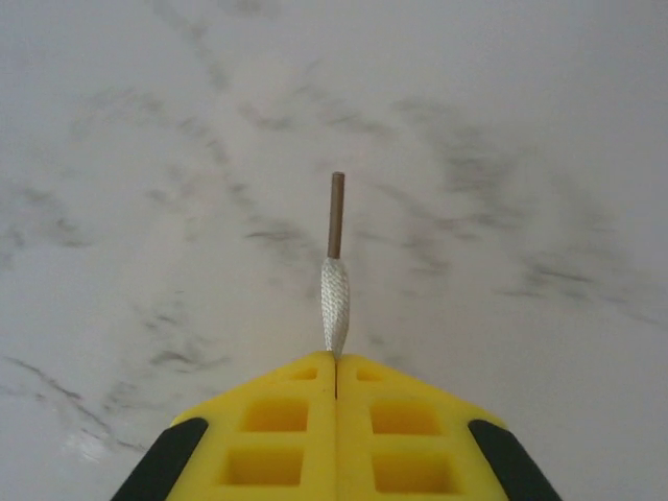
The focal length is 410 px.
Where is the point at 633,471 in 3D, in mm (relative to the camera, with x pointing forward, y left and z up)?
(122, -90, -67)

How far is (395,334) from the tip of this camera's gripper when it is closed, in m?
0.026

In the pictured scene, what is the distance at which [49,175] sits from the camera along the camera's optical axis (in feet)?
0.346

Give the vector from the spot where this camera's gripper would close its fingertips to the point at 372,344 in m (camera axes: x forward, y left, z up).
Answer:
(0.019, -0.010, 0.003)

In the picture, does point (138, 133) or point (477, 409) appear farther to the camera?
point (138, 133)

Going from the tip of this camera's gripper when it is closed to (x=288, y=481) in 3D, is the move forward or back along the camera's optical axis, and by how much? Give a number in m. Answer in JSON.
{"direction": "back", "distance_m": 0.034}

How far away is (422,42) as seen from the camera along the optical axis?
0.116 meters

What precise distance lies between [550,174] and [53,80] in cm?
14.0

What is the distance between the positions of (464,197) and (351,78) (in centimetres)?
4.6

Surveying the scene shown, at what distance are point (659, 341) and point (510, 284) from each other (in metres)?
0.051

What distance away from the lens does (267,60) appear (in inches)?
4.38

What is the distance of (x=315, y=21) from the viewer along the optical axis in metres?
0.113

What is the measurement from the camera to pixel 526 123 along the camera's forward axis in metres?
0.119

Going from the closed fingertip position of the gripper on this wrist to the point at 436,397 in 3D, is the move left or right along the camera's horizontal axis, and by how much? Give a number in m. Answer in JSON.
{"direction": "right", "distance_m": 0.017}

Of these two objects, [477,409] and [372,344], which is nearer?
[477,409]

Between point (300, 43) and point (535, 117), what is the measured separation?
0.234ft

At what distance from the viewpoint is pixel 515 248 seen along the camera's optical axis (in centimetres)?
11.8

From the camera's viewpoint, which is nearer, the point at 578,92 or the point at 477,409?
the point at 477,409

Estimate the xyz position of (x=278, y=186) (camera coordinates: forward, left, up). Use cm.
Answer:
(11.2, 1.5, 1.7)

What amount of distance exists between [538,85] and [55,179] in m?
0.137

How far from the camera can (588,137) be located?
121 millimetres

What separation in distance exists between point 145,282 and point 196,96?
5.2 centimetres

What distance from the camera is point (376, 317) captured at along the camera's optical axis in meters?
0.114

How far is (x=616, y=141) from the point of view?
0.122 m

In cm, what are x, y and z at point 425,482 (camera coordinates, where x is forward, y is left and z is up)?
(6.2, -1.4, -3.6)
